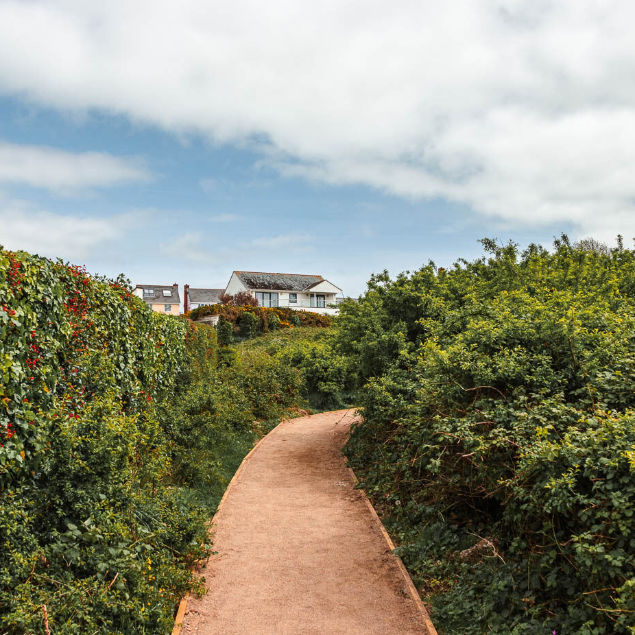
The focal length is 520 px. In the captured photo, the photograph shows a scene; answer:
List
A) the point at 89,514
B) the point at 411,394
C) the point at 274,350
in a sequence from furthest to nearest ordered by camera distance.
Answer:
the point at 274,350
the point at 411,394
the point at 89,514

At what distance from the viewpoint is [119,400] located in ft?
25.7

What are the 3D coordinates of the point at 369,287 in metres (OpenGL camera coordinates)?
(1.23, 0.70, -12.30)

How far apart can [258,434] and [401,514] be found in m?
6.14

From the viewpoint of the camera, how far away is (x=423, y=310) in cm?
1080

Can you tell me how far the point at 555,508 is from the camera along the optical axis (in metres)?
4.05

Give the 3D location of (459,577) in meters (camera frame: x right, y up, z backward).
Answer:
(1.39, -2.55, -5.13)

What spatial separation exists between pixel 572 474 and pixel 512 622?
1.31m

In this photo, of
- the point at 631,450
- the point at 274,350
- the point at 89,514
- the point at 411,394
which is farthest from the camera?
the point at 274,350

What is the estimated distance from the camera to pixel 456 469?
6.08 m

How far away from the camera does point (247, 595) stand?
508 centimetres

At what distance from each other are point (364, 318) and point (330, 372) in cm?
630

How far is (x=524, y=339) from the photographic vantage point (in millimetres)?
6318

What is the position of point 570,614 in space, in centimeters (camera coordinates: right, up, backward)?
(182, -214, -379)

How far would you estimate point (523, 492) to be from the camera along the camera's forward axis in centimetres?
433

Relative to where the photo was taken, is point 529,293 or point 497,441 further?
point 529,293

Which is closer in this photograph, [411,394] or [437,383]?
[437,383]

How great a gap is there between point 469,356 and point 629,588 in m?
3.19

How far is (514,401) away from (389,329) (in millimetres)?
5442

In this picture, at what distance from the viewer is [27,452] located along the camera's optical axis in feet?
14.9

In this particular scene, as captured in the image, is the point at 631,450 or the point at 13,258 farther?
the point at 13,258

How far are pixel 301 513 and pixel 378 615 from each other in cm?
275

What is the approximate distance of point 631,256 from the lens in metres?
13.9
